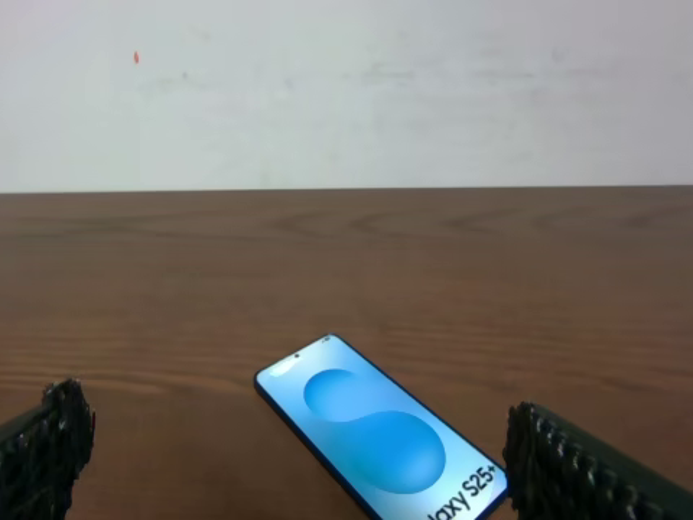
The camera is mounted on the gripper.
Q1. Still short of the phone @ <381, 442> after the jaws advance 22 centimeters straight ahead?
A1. No

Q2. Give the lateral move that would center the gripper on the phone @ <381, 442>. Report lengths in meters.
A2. right 0.049

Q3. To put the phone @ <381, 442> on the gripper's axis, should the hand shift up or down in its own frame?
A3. down

